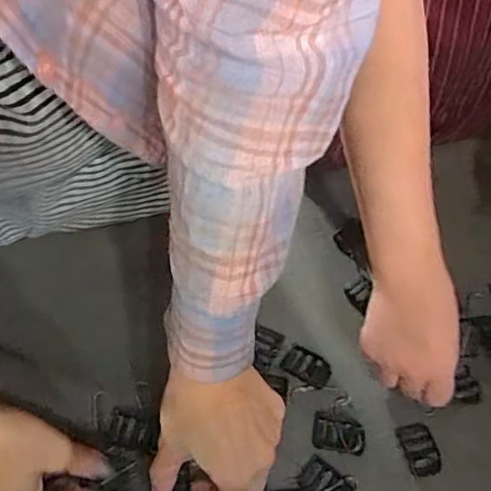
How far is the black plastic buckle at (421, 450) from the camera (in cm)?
46.6
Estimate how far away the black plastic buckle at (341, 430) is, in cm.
46.8
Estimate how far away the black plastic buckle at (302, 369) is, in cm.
49.8
